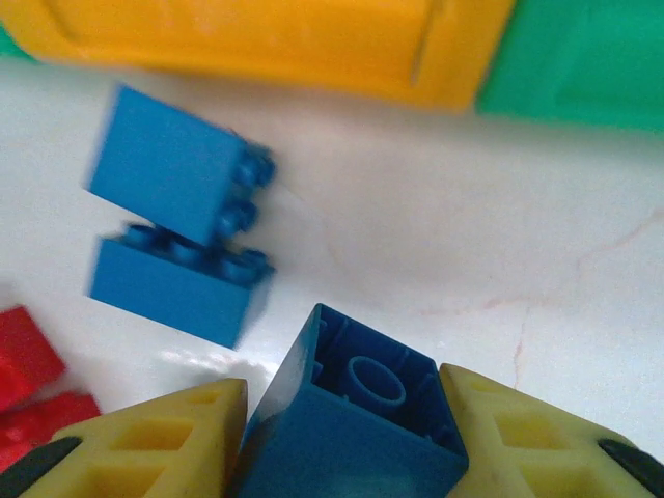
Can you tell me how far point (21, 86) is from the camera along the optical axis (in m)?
0.14

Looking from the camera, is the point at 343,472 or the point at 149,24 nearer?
the point at 343,472

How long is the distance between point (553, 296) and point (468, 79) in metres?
0.08

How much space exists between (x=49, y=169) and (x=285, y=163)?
0.289 ft

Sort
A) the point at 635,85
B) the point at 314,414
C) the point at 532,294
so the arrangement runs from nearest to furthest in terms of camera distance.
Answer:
the point at 314,414
the point at 635,85
the point at 532,294

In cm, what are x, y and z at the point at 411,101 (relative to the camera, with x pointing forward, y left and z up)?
(10.2, -2.0, 3.7)

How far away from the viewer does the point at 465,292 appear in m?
0.14

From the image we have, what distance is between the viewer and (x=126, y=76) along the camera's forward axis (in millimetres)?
140

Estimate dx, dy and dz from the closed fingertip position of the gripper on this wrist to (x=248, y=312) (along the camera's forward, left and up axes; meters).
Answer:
(0.026, 0.025, 0.015)

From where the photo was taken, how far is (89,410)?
0.16 m

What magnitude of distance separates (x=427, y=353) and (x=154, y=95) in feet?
0.43

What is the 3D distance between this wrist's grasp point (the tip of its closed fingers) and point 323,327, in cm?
1.9

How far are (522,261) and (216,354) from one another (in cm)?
11.4

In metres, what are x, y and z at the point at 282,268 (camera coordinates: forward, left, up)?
(0.145, 0.017, -0.007)

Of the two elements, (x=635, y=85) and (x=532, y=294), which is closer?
(x=635, y=85)

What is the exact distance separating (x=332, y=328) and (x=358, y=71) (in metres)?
0.06

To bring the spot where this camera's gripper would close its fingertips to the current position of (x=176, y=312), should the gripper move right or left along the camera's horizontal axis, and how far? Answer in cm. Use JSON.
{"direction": "left", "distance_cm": 4.6}

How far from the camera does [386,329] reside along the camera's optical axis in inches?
5.70

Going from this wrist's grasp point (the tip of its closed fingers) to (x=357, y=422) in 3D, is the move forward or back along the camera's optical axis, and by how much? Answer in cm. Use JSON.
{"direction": "back", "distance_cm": 3.1}

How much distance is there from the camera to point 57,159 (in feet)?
0.48

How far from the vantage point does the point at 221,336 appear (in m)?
0.12

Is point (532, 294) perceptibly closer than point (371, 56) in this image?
No

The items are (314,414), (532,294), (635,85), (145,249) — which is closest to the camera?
(314,414)

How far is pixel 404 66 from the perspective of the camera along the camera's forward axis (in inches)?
3.76

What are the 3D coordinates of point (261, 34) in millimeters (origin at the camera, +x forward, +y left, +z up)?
(95, 16, 50)

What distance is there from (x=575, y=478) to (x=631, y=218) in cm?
10.6

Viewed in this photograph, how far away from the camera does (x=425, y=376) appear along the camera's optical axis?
3.46 inches
